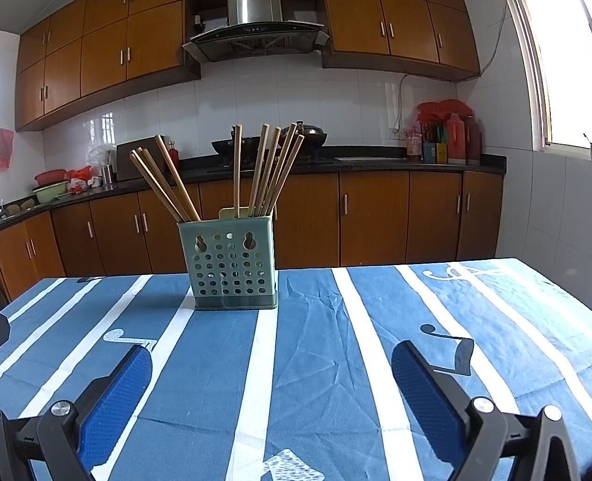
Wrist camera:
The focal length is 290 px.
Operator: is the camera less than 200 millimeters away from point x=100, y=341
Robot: No.
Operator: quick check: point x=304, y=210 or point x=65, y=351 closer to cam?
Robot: Point x=65, y=351.
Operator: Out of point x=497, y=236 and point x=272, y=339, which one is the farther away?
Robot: Point x=497, y=236.
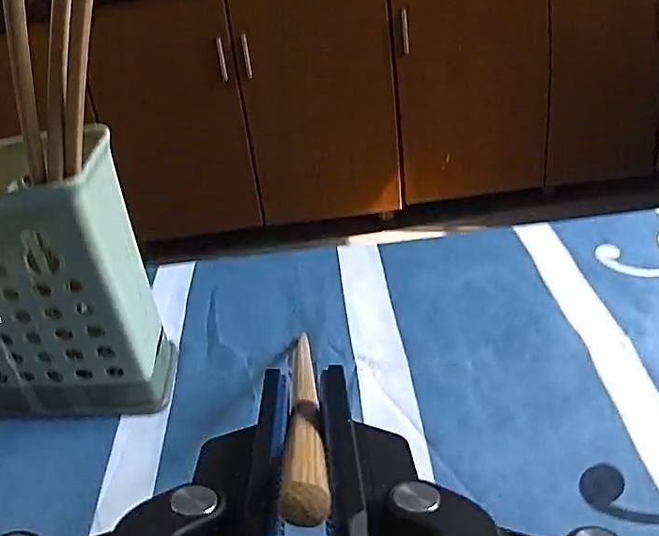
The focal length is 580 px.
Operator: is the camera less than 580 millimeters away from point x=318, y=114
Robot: No.
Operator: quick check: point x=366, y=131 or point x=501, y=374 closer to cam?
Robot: Point x=501, y=374.
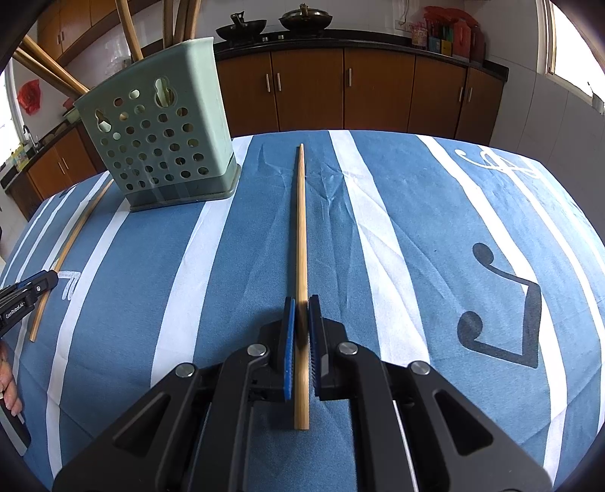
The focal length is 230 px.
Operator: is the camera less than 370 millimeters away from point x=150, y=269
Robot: Yes.
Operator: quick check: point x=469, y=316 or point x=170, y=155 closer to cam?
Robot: Point x=469, y=316.
